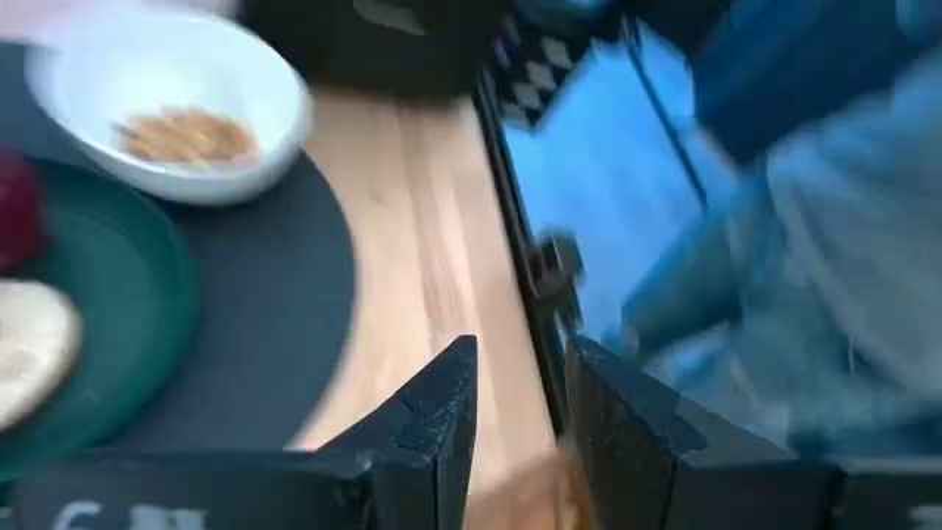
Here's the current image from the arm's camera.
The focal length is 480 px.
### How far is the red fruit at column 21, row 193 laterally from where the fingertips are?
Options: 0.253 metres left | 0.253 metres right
0.253 metres left

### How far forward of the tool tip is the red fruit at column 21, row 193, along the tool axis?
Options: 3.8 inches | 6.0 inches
6.0 inches

